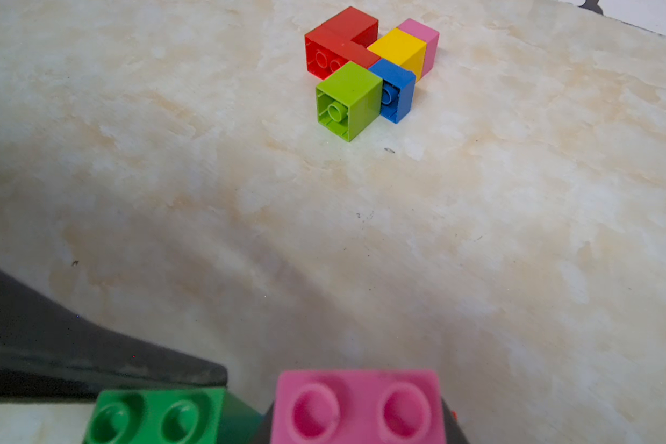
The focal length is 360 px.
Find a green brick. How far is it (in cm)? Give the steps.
Pixel: (348, 94)
Opposite edges: (322, 124), (375, 75)
Size in the image = sqrt((375 - 322)**2 + (124 - 75)**2) = 72 px
Physical size ~ 5.2 cm
Depth = focal length * physical size / size in the image = 360 * 5.2 / 72 = 26.0 cm
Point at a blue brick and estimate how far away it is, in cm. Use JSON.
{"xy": [398, 78], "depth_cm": 26.3}
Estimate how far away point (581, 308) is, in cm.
20.4
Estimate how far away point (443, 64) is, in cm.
32.5
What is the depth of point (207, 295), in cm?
20.2
